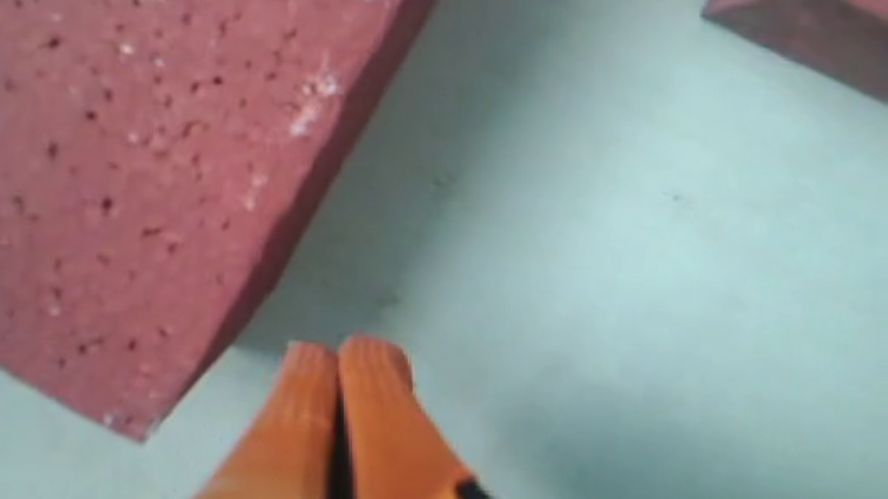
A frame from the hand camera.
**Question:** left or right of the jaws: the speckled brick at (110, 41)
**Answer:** left

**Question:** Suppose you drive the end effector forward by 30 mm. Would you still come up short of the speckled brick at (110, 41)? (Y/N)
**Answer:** N

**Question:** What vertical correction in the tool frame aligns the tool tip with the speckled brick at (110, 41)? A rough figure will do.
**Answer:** up: 49 mm

